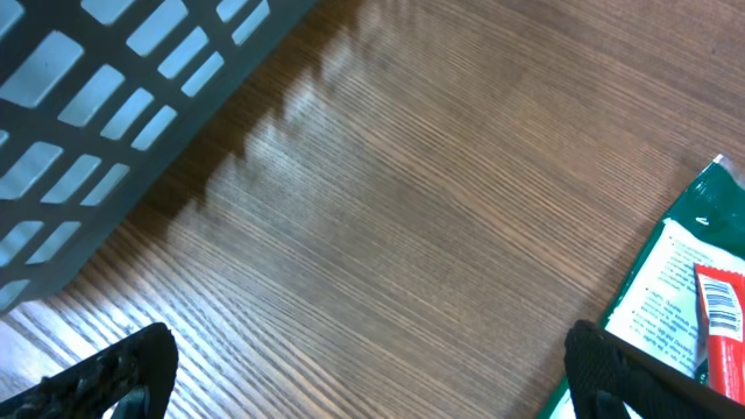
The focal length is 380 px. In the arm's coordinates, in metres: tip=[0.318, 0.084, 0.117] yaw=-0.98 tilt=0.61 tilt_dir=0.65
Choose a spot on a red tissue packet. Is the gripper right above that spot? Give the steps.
Red tissue packet: pixel (719, 284)
Where the gripper would land: (380, 301)
Gap right in the picture ≈ 0.182 m
Gap up in the picture ≈ 0.013 m
Picture right, in the arm's axes = (cos(yaw), sin(yaw)) = (cos(-0.98), sin(-0.98)) = (0.557, -0.830)
Picture up, in the arm's axes = (-sin(yaw), cos(yaw)) = (0.830, 0.557)
Move = gap right × picture right + gap up × picture up = 0.182 × (0.557, -0.830) + 0.013 × (0.830, 0.557) = (0.112, -0.144) m
Target = tip + move = (0.318, 0.084) + (0.112, -0.144) = (0.430, -0.060) m
Length of the move = √(0.112² + (-0.144)²) = 0.182 m
Lined up (within 0.02 m)? 0.182 ≥ 0.02, so no
